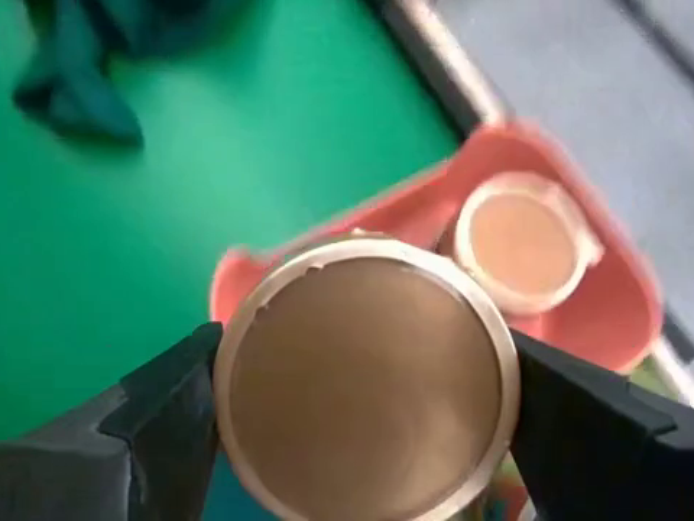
1. how far away is the tan-topped jar seen at [362, 379] from the camera in this shot
8.5 cm or so.
2. Which has more distance from the camera: point [324, 28] or point [597, 148]?
point [597, 148]
3. What's the distance to point [593, 158] from the camera position?
Roughly 137.8 cm.
